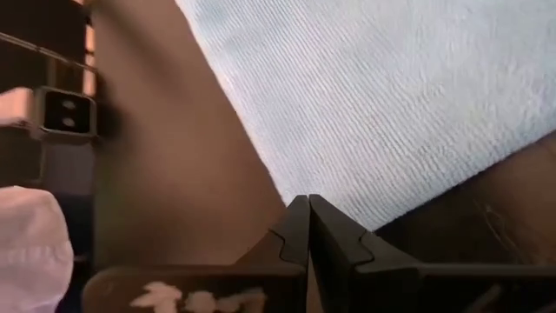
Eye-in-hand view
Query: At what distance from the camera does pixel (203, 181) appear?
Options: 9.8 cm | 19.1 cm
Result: 19.1 cm
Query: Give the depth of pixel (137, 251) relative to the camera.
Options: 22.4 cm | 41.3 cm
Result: 22.4 cm
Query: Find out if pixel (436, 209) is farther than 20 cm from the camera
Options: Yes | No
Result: No
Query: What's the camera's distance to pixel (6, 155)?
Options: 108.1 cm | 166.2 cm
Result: 108.1 cm
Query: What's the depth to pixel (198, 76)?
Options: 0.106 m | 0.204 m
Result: 0.204 m
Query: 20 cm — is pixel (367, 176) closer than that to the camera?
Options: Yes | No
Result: Yes
